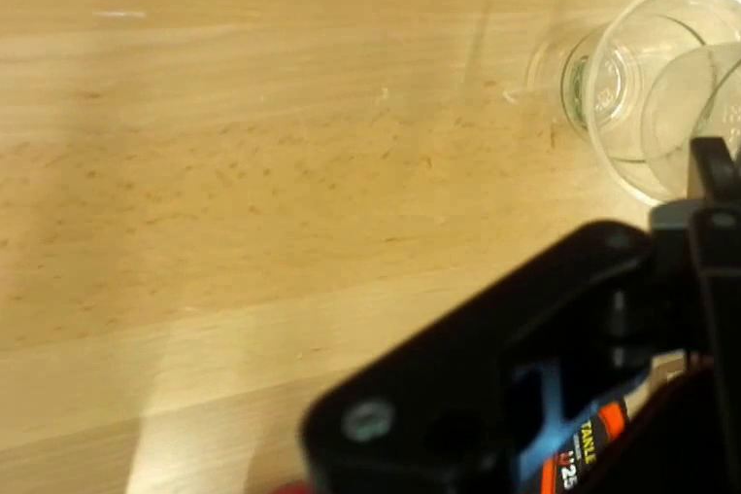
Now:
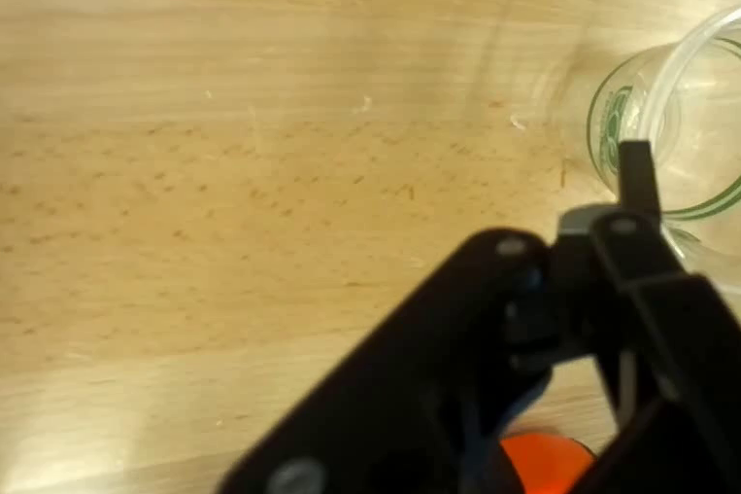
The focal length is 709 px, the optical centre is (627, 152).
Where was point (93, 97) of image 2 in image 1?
[177, 109]
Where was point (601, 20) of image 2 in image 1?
[569, 4]
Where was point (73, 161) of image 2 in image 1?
[168, 160]
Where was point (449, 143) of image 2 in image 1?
[455, 119]
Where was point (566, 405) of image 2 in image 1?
hidden
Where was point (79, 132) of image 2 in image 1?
[170, 137]
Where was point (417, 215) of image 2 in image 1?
[435, 179]
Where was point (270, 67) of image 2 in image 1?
[306, 72]
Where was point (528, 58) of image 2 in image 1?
[512, 43]
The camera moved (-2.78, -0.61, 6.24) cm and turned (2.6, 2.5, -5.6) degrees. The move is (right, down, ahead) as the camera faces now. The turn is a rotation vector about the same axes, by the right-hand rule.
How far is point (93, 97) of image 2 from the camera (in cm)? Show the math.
In image 1: (177, 109)
Lens distortion: small
With the camera's turn undone = (177, 109) rotated by (-2.6, -2.5, 5.6) degrees = (139, 94)
Parallax in x = 139 − 93 = 46 px
Pixels from centre = 139 − 627 = -488 px
Depth = (focal length × move right − pixels from centre × move ahead) / parallax = (709 × (-2.78) − (-488) × 6.24) / 46 = (-1971.02 − (-3045.12)) / 46 = 1074.1 / 46 = 23.3 cm
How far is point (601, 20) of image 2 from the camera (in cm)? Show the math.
In image 1: (569, 4)
Lens distortion: small
With the camera's turn undone = (569, 4) rotated by (-2.6, -2.5, 5.6) degrees = (552, 30)
Parallax in x = 552 − 601 = -49 px
Pixels from centre = 552 − 627 = -75 px
Depth = (focal length × move right − pixels from centre × move ahead) / parallax = (709 × (-2.78) − (-75) × 6.24) / (-49) = (-1971.02 − (-468)) / (-49) = -1503.02 / (-49) = 30.7 cm
